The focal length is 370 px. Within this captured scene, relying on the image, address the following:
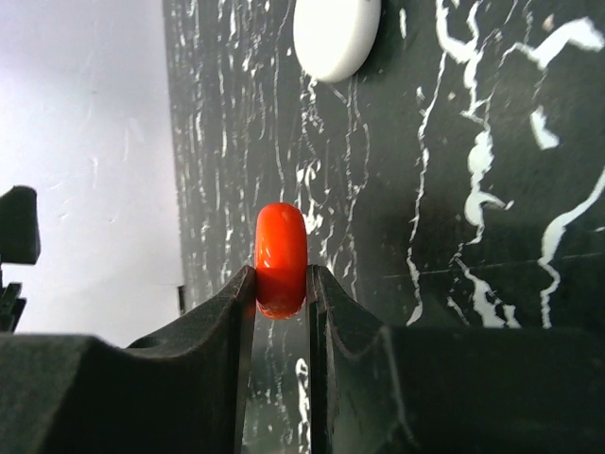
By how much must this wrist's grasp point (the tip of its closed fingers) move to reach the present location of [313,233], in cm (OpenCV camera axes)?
(1.4, -1.5, 7.1)

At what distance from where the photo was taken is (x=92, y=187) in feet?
2.278

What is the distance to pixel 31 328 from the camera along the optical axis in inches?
28.31

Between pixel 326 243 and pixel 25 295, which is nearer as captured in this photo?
pixel 326 243

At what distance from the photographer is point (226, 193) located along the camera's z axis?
392mm

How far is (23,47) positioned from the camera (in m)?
0.594

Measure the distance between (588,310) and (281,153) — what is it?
19.5cm

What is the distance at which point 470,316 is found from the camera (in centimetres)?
12.3

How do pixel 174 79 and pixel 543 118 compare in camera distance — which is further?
pixel 174 79

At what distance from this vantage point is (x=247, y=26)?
281 mm

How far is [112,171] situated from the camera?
0.701 m

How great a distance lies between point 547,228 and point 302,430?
0.777 ft

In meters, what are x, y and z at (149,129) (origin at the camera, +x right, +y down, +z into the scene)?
(-0.293, -0.193, 0.706)

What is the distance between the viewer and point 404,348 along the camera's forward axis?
0.119ft

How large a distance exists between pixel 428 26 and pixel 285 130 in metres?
0.127

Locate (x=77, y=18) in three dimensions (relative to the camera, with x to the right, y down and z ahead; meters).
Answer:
(-0.375, -0.353, 0.612)

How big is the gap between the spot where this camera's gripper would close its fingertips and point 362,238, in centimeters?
4.6

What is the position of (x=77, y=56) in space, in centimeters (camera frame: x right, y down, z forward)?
(-38.4, -29.7, 62.7)

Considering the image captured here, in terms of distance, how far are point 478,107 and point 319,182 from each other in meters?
0.104

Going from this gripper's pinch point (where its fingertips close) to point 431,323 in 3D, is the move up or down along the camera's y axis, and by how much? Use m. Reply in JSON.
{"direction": "down", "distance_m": 0.019}

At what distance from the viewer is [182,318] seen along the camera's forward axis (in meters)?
0.089

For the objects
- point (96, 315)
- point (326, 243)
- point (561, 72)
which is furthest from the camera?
point (96, 315)

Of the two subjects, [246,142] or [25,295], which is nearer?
[246,142]

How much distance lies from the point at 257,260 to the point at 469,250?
0.246 feet

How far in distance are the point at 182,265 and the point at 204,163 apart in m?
0.369

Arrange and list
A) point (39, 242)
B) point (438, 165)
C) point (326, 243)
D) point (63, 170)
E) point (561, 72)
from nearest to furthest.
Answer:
1. point (561, 72)
2. point (438, 165)
3. point (326, 243)
4. point (39, 242)
5. point (63, 170)

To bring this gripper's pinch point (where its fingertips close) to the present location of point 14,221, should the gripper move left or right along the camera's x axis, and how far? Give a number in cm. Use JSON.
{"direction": "left", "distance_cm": 22.7}
